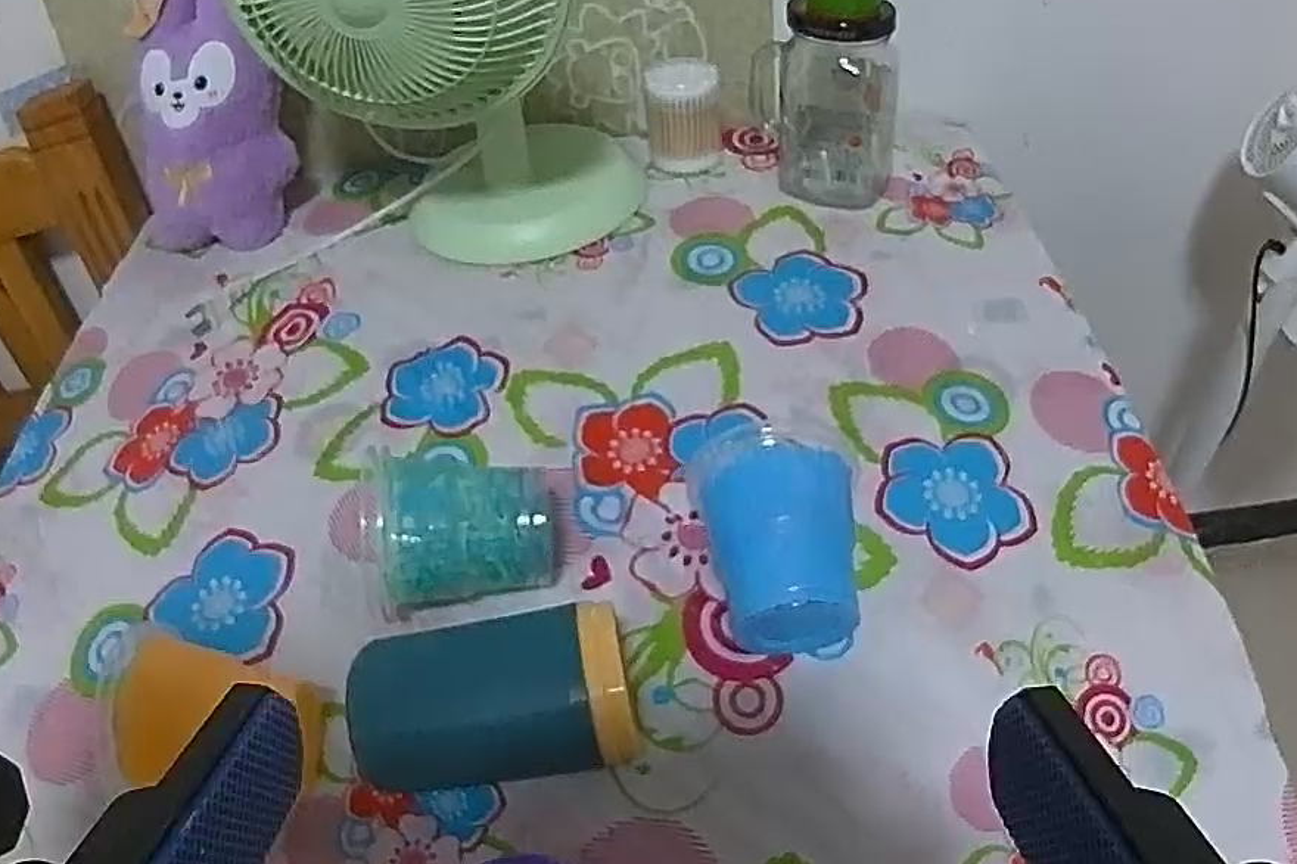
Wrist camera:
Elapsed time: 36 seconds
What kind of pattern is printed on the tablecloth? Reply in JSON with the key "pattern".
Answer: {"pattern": "floral"}
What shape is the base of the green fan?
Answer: The base of the fan is round.
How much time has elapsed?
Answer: 36 seconds
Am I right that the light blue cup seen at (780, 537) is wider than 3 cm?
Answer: yes
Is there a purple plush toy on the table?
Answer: Yes, a purple plush toy is standing on the table.
